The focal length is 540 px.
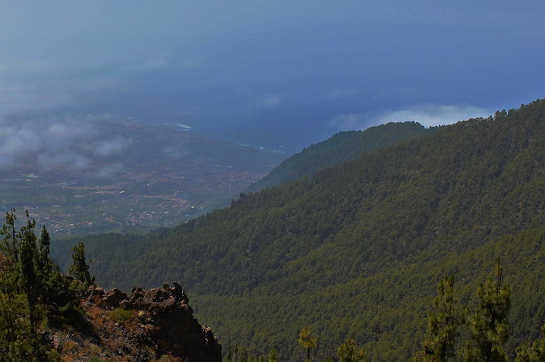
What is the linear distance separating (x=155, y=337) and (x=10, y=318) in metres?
16.6

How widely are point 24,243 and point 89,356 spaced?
8.70m

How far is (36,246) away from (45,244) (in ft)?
15.0

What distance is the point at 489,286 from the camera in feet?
89.1

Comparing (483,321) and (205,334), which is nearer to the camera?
(483,321)

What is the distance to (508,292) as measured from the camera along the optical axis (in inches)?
1079

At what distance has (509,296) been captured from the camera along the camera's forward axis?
26772 mm

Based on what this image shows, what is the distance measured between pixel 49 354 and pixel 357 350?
59.1 feet

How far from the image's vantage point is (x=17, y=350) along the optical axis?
25.4 m

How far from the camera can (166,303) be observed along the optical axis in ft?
142

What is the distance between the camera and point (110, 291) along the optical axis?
45.4 meters

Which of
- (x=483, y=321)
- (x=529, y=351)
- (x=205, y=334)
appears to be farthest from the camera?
(x=205, y=334)

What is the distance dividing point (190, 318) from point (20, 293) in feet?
55.0

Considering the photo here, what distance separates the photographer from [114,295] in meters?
44.8

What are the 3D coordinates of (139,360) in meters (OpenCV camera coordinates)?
(-9.79, 13.24, 38.50)

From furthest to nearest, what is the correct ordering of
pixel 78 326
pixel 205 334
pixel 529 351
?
pixel 205 334, pixel 78 326, pixel 529 351

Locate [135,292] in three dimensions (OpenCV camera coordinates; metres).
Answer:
(-11.84, 9.68, 45.60)

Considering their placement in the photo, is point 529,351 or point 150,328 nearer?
point 529,351

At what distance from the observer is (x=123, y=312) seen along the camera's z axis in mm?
42837

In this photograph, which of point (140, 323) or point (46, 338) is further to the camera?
point (140, 323)

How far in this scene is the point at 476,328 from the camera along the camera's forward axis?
26.8 meters

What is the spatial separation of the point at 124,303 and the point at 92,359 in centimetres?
943

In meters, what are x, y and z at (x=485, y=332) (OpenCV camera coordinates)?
(10.58, 7.60, 26.70)
